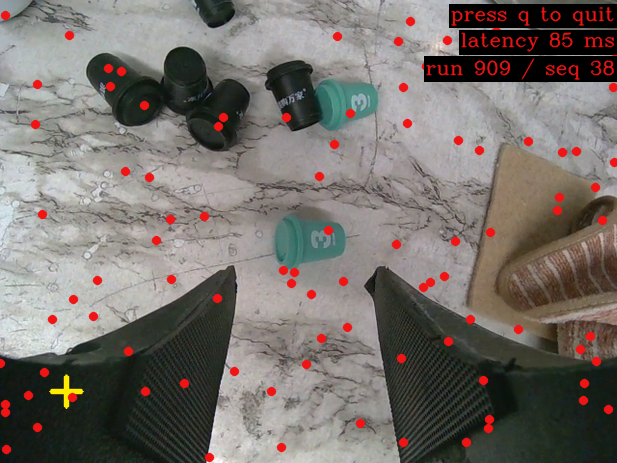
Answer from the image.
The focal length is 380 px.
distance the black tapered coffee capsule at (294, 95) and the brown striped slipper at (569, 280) About 24.4 cm.
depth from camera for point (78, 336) About 23.5 cm.
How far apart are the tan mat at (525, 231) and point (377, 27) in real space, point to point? About 21.4 cm.
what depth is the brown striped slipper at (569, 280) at About 28.1 cm.
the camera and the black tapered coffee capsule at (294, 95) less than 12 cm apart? No.
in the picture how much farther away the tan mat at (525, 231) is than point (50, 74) About 5.9 cm.
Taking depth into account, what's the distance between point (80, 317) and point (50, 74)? About 16.5 cm.
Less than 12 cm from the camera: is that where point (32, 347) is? No.
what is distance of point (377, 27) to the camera About 32.2 cm.
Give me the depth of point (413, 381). About 9.5 cm.
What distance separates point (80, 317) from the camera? About 23.7 cm.
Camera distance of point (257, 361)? About 25.8 cm.
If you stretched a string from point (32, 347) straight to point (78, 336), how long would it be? About 2.6 cm.
